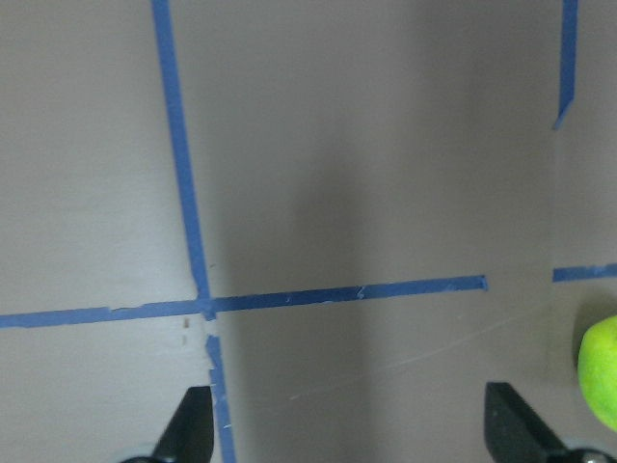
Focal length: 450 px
Compute the depth of the apple at pixel x=603, y=370 in camera coordinates. Roughly is fine. Say it as you would aloud. -> two hundred eighty-six millimetres
How far is the spot at x=447, y=271 from me, looking through this camera? Roughly is fine. Say it as you would aloud. -> three hundred three millimetres
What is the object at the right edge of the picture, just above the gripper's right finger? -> A bright green, rounded object, possibly an apple
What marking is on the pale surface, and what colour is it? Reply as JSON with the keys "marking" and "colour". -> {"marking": "lines of tape", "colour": "blue"}
In this picture, how far from the camera is the spot at x=126, y=270? Roughly is fine. Say it as you would aloud. -> two hundred ninety-one millimetres
The spot at x=304, y=298: less than 500 millimetres from camera? Reply YES or NO. -> YES
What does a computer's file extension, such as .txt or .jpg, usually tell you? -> It usually tells you what type of file it is.
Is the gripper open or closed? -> It is open
